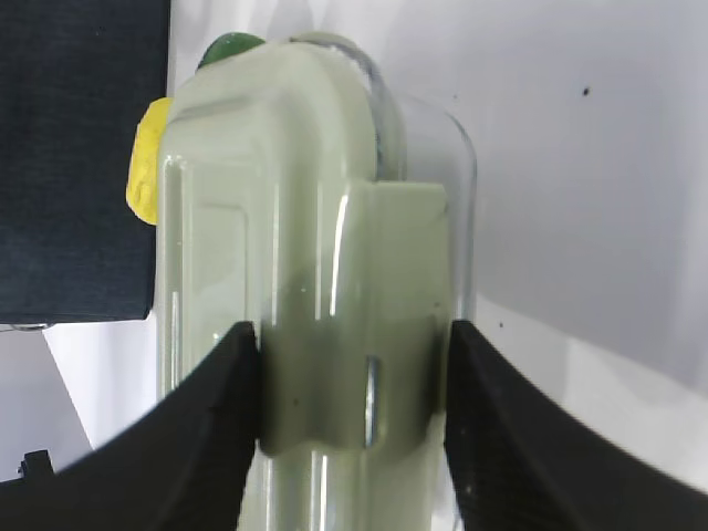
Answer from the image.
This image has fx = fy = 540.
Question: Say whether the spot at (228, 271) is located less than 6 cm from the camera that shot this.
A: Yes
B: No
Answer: B

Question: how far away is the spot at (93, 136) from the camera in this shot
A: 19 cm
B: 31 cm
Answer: B

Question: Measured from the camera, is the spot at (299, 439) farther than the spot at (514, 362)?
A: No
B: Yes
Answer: A

